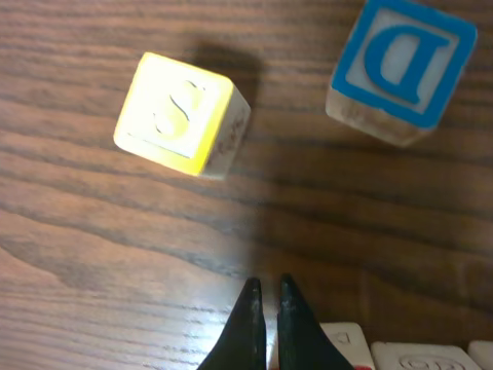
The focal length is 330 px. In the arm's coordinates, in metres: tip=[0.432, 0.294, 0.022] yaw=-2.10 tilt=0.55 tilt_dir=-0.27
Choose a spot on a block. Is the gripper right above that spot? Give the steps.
Block: at (411, 42)
Spot straight below the gripper: (272, 287)
Error right in the picture ≈ 0.041 m
Error up in the picture ≈ 0.072 m
Picture right, in the arm's axes = (cos(yaw), sin(yaw)) = (cos(-2.10), sin(-2.10)) = (-0.505, -0.863)
Picture up, in the arm's axes = (-sin(yaw), cos(yaw)) = (0.863, -0.505)
Move = error right · picture right + error up · picture up = 0.041 · (-0.505, -0.863) + 0.072 · (0.863, -0.505) = (0.041, -0.072) m
New position = tip + move = (0.432, 0.294) + (0.041, -0.072) = (0.473, 0.222) m
Distance to move = √(0.041² + (-0.072)²) = 0.083 m
Lined up (within 0.02 m)? 0.083 ≥ 0.02, so no
